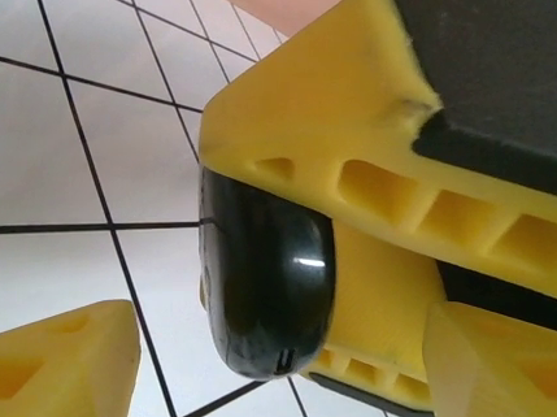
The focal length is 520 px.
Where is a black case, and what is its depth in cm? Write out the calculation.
Position in the image: (264, 272)
Opposite edges: (267, 192), (267, 379)
Size in pixels = 379 - 192 = 187 px
Actual size ~ 3.1 cm
Depth = focal length * actual size / size in pixels = 520 * 3.1 / 187 = 8.6 cm
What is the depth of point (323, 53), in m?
0.079
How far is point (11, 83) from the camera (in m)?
0.269
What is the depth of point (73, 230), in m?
0.248
